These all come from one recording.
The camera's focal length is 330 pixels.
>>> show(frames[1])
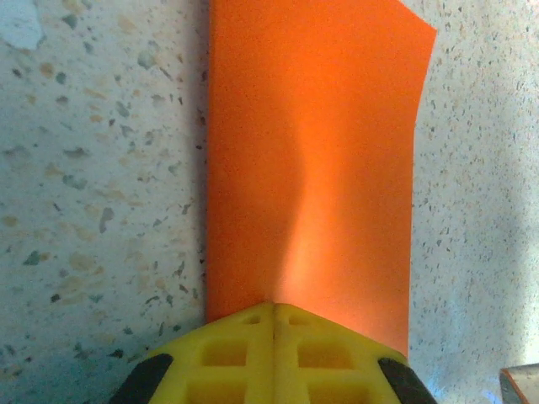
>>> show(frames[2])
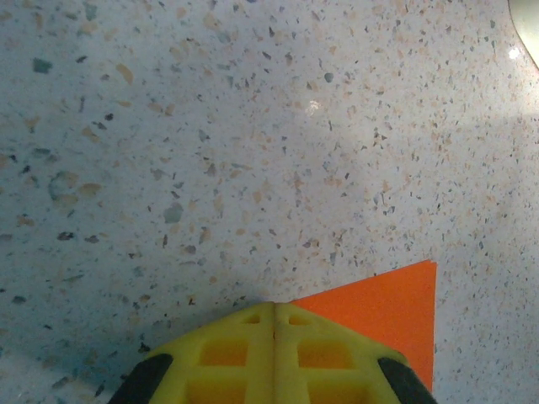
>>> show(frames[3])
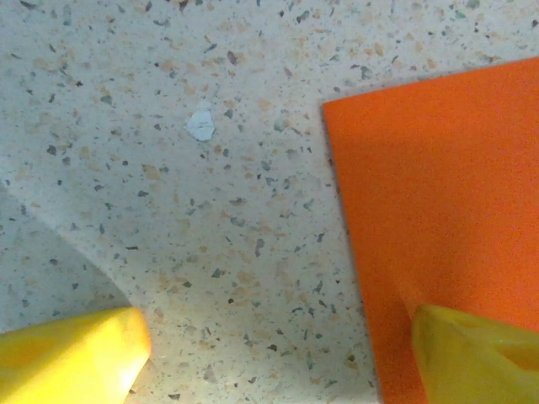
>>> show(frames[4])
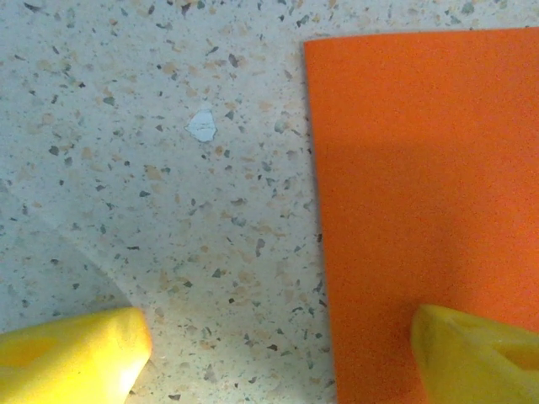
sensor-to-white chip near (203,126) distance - 9 centimeters
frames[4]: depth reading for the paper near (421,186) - 9 centimeters
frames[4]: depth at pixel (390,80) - 9 centimeters
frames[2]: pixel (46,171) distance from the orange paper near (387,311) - 12 centimeters
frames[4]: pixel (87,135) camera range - 9 centimeters
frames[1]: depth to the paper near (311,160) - 10 centimeters
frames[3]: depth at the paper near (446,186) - 9 centimeters
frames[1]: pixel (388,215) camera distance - 13 centimeters
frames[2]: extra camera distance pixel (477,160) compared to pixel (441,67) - 2 centimeters
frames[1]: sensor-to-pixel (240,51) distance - 8 centimeters
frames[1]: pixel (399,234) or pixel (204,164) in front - Pixel (204,164)
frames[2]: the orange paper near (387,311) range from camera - 12 centimeters
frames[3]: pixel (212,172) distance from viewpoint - 9 centimeters
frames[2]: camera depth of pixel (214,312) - 9 centimeters
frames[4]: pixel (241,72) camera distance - 9 centimeters
